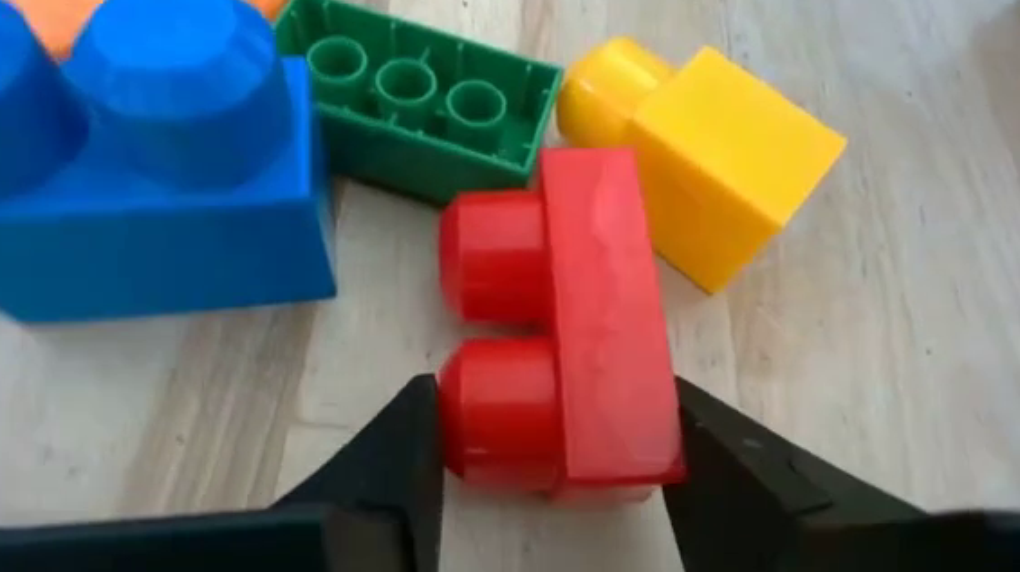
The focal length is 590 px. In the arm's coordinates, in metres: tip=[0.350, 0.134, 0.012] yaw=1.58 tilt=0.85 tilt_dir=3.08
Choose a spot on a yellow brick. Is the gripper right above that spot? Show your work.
Yellow brick: pixel (708, 138)
Where the gripper would land: (555, 403)
Offset right in the picture ≈ 0.029 m
Offset up in the picture ≈ 0.049 m
Picture right, in the arm's axes = (cos(yaw), sin(yaw)) = (cos(1.58), sin(1.58)) = (-0.009, 1.000)
Picture up, in the arm's axes = (-sin(yaw), cos(yaw)) = (-1.000, -0.009)
Move = offset right * picture right + offset up * picture up = 0.029 * (-0.009, 1.000) + 0.049 * (-1.000, -0.009) = (-0.049, 0.029) m
Goal = tip + move = (0.350, 0.134) + (-0.049, 0.029) = (0.301, 0.163) m
Distance to move = sqrt((-0.049)^2 + 0.029^2) = 0.057 m
Lined up (within 0.02 m)? 0.057 >= 0.02, so no
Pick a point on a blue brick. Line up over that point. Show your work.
Blue brick: pixel (114, 156)
Where the gripper would land: (555, 403)
Offset right in the picture ≈ -0.073 m
Offset up in the picture ≈ 0.028 m
Picture right, in the arm's axes = (cos(yaw), sin(yaw)) = (cos(1.58), sin(1.58)) = (-0.009, 1.000)
Picture up, in the arm's axes = (-sin(yaw), cos(yaw)) = (-1.000, -0.009)
Move = offset right * picture right + offset up * picture up = -0.073 * (-0.009, 1.000) + 0.028 * (-1.000, -0.009) = (-0.027, -0.073) m
Goal = tip + move = (0.350, 0.134) + (-0.027, -0.073) = (0.323, 0.061) m
Distance to move = sqrt((-0.027)^2 + (-0.073)^2) = 0.078 m
Lined up already (within 0.02 m)? 0.078 >= 0.02, so no
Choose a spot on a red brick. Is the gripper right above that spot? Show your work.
Red brick: pixel (558, 318)
Where the gripper would land: (555, 403)
Offset right in the picture ≈ -0.003 m
Offset up in the picture ≈ 0.008 m
Picture right, in the arm's axes = (cos(yaw), sin(yaw)) = (cos(1.58), sin(1.58)) = (-0.009, 1.000)
Picture up, in the arm's axes = (-sin(yaw), cos(yaw)) = (-1.000, -0.009)
Move = offset right * picture right + offset up * picture up = -0.003 * (-0.009, 1.000) + 0.008 * (-1.000, -0.009) = (-0.008, -0.003) m
Goal = tip + move = (0.350, 0.134) + (-0.008, -0.003) = (0.342, 0.131) m
Distance to move = sqrt((-0.008)^2 + (-0.003)^2) = 0.009 m
Lined up (within 0.02 m)? 0.009 < 0.02, so yes
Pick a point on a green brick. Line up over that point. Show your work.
Green brick: pixel (412, 92)
Where the gripper would land: (555, 403)
Offset right in the picture ≈ -0.030 m
Offset up in the picture ≈ 0.066 m
Picture right, in the arm's axes = (cos(yaw), sin(yaw)) = (cos(1.58), sin(1.58)) = (-0.009, 1.000)
Picture up, in the arm's axes = (-sin(yaw), cos(yaw)) = (-1.000, -0.009)
Move = offset right * picture right + offset up * picture up = -0.030 * (-0.009, 1.000) + 0.066 * (-1.000, -0.009) = (-0.066, -0.031) m
Goal = tip + move = (0.350, 0.134) + (-0.066, -0.031) = (0.284, 0.103) m
Distance to move = sqrt((-0.066)^2 + (-0.031)^2) = 0.073 m
Lined up already (within 0.02 m)? 0.073 >= 0.02, so no
